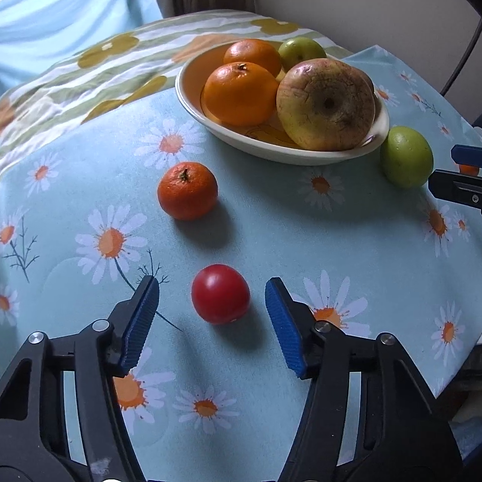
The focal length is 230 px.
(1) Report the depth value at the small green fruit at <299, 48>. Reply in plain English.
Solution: About 0.175m.
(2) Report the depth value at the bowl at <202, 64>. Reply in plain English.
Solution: About 0.204m.
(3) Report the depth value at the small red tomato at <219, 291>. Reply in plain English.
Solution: About 0.113m.
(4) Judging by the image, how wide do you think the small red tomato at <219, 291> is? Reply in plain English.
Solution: 0.030m wide.
